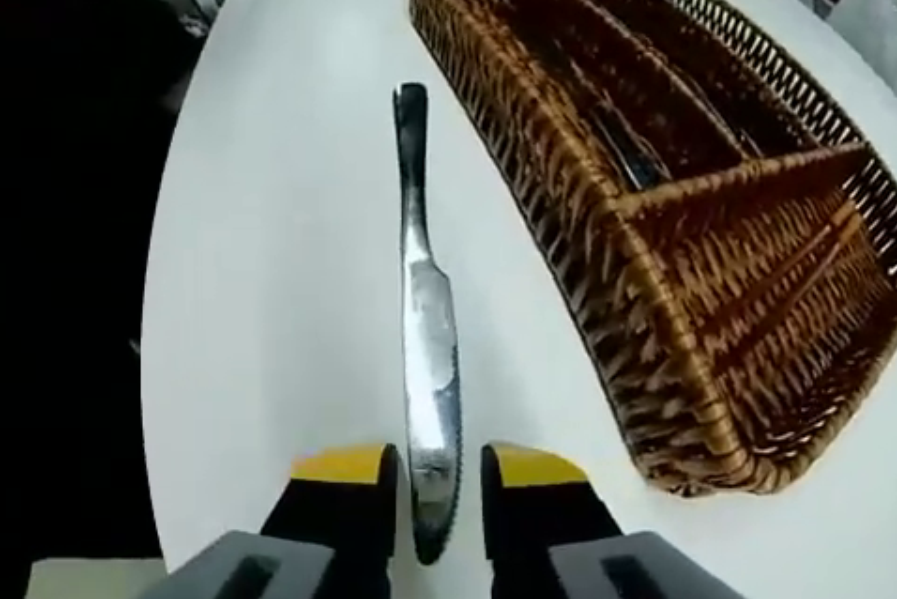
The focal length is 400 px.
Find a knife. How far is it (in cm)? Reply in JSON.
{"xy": [430, 327], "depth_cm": 13.9}
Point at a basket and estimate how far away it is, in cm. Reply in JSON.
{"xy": [730, 241], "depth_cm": 14.8}
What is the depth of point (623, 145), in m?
0.175
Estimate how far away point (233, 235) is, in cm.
16.5
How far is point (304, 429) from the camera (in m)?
0.124
